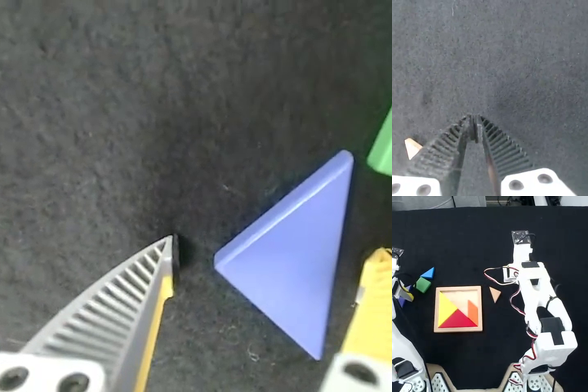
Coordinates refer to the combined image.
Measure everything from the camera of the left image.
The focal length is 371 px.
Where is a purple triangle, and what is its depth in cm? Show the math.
Location: (294, 262)
Endpoints: (233, 239), (337, 256)
Size in pixels = √((337 − 233)² + (256 − 239)²) = 105 px
Real size ≈ 3.0 cm
Distance from the camera = focal length × real size ÷ size in pixels = 371 × 3.0 ÷ 105 = 10.6 cm
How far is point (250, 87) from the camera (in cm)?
9.1
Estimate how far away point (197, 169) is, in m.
0.100
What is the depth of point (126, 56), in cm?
9.0
